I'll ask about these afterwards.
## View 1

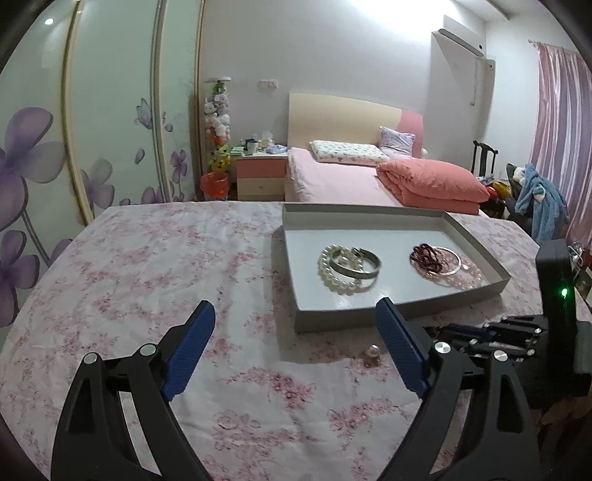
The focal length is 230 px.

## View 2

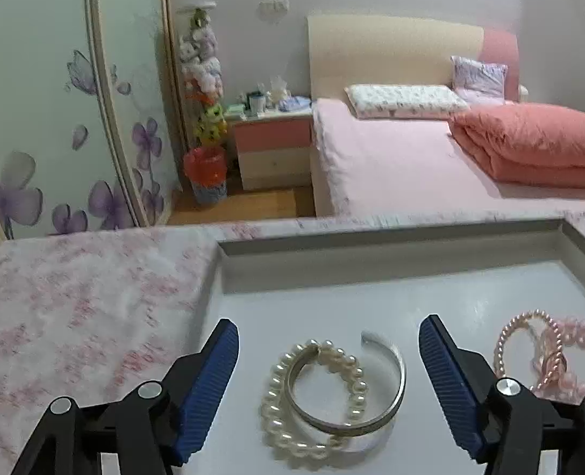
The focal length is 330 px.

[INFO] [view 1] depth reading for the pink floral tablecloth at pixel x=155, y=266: 25.8 centimeters
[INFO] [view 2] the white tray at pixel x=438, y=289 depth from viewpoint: 23.3 centimeters
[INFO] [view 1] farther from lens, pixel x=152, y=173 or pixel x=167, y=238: pixel x=152, y=173
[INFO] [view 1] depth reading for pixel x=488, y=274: 26.6 centimeters
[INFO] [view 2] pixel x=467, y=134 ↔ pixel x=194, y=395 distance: 145.5 centimeters
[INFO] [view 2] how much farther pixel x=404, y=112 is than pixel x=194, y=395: 148.9 centimeters
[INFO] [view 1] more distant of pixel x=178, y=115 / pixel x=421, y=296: pixel x=178, y=115
